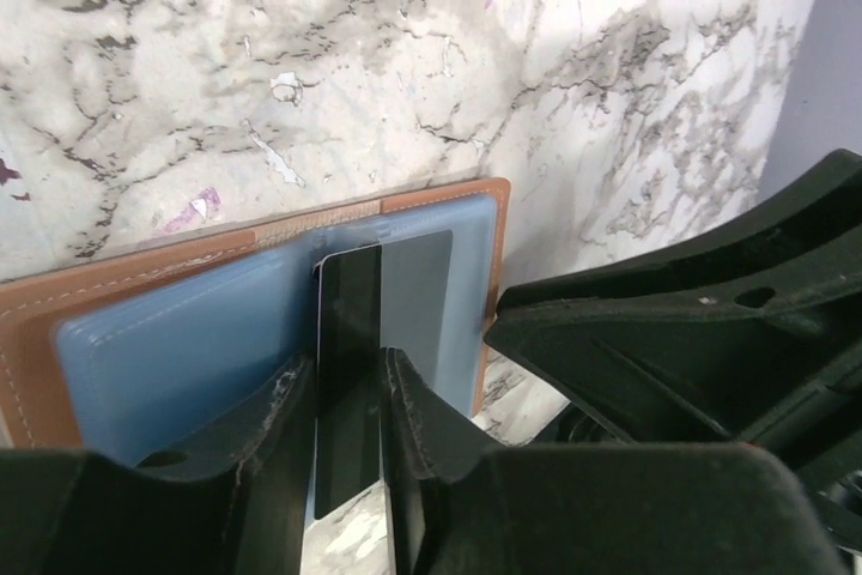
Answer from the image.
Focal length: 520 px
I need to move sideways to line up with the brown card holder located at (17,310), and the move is 60 millimeters left.
